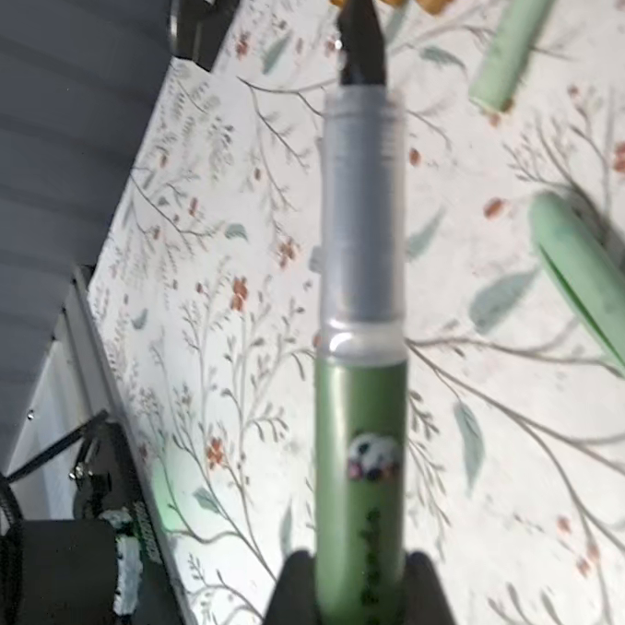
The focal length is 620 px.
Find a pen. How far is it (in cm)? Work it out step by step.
Pixel: (360, 360)
Edges: (315, 389), (406, 390)
Apparent size = √((406 - 315)² + (390 - 389)²) = 91 px
Physical size ≈ 1.1 cm
Distance = focal length · physical size / apparent size = 620 · 1.1 / 91 = 7.5 cm
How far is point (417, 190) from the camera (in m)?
0.24
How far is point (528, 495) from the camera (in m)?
0.18
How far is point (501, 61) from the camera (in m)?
0.21
